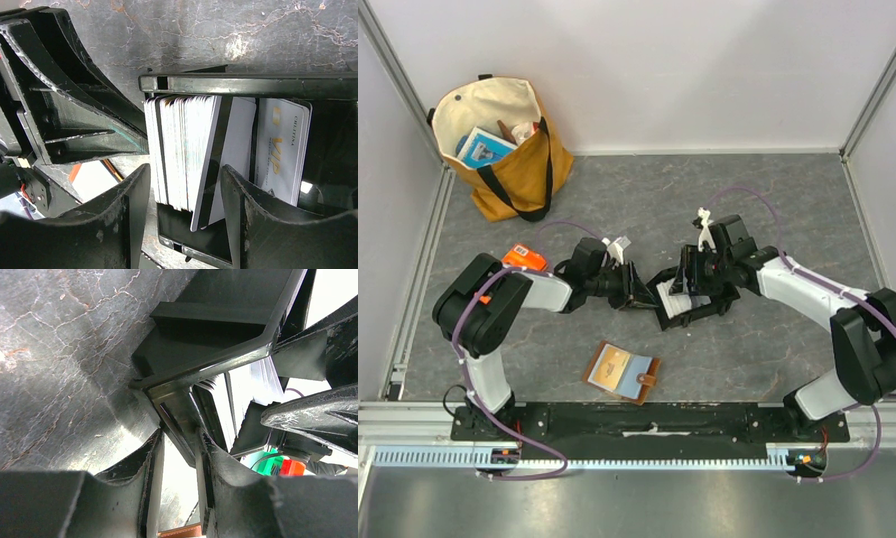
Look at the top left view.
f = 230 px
- does the black plastic tray near x=253, y=84 fall within 20 cm of gripper tips
- yes
